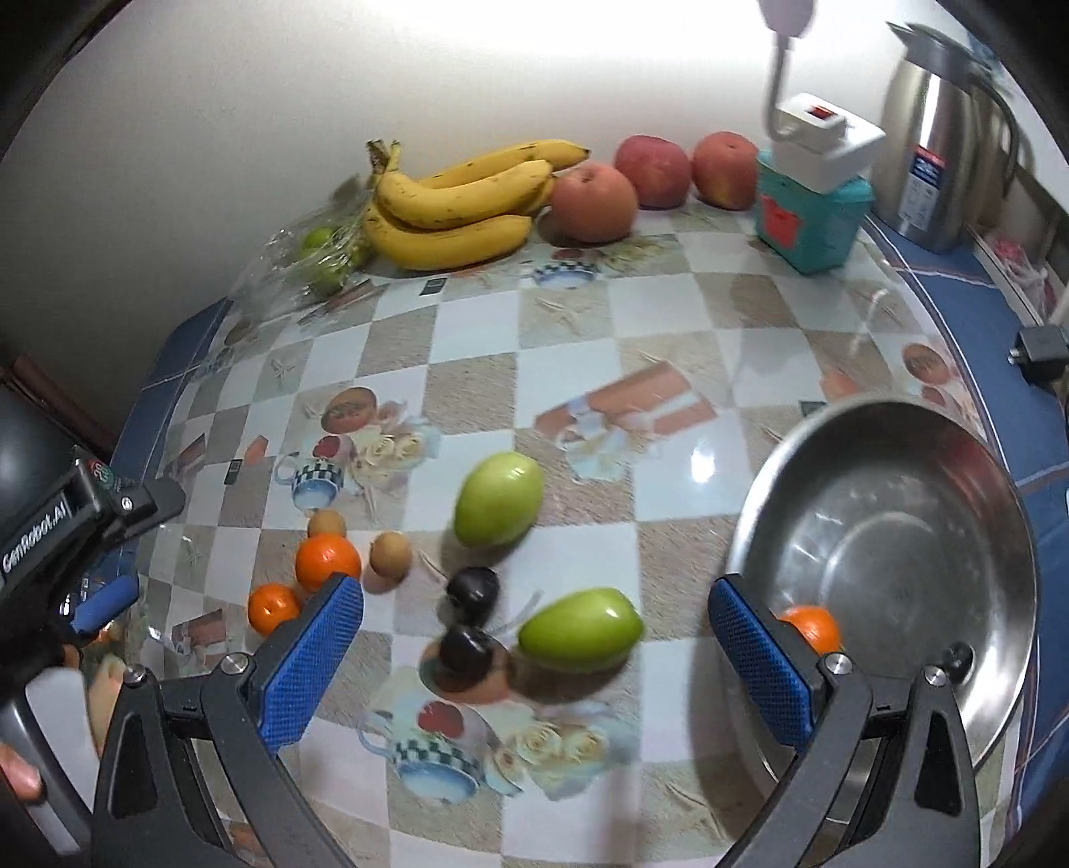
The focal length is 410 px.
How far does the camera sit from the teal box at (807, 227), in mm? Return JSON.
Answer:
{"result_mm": 217}
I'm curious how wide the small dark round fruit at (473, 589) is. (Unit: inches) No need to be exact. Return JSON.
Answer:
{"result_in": 1}
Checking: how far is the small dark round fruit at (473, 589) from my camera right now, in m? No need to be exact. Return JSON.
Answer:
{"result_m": 0.19}
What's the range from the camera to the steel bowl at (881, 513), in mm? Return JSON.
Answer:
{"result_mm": 169}
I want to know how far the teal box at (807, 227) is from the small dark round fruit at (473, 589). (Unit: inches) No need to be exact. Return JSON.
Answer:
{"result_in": 13}
